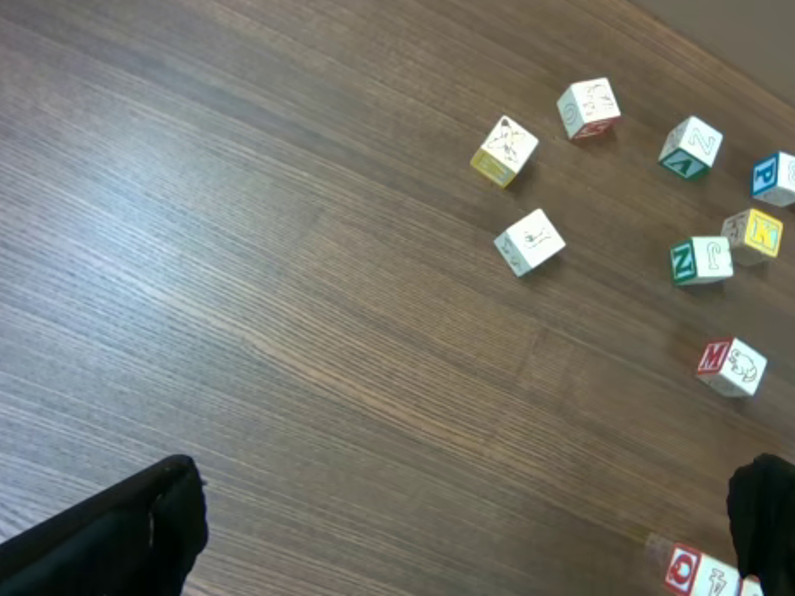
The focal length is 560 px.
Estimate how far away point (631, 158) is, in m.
0.43
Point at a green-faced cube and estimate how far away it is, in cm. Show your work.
Position in the image: (693, 140)
Edge pixels: (676, 173), (706, 123)
Apparent size = sqrt((706 - 676)**2 + (173 - 123)**2) = 58 px
True size ~ 4.1 cm
Distance = focal length * true size / apparent size = 560 * 4.1 / 58 = 39.6 cm
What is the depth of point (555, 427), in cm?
37.0
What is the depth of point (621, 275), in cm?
40.5
